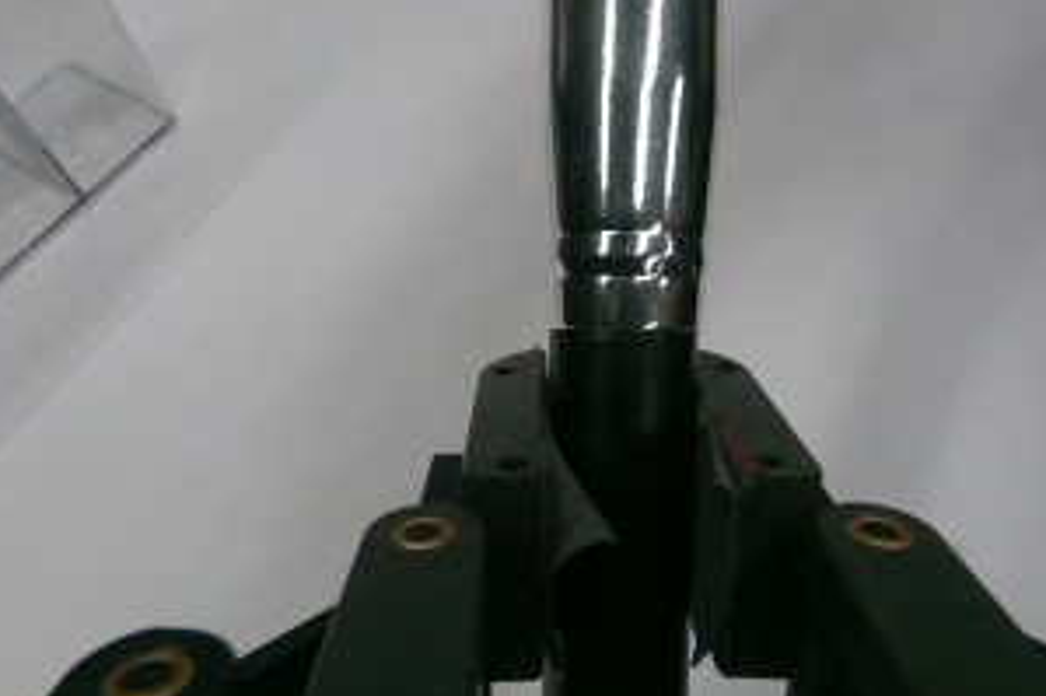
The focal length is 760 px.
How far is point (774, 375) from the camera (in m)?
0.201
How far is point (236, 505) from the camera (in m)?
0.190
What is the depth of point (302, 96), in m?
0.258
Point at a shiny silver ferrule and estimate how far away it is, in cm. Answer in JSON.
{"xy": [631, 1], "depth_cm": 8.3}
